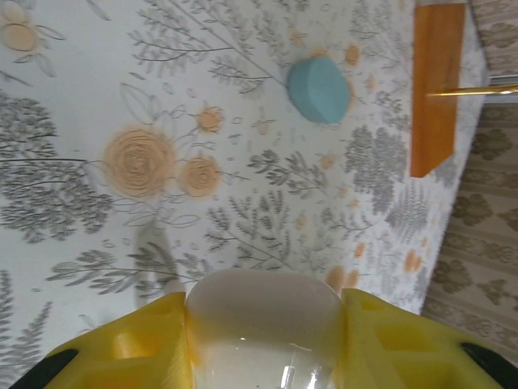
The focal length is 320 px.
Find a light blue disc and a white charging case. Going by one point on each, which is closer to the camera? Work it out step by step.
Light blue disc: at (318, 88), depth ≈ 24.1 cm
White charging case: at (263, 324), depth ≈ 7.6 cm
Depths: 7.6 < 24.1
Answer: white charging case
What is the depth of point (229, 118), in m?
0.220
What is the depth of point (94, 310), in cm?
18.2
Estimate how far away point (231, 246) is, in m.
0.245
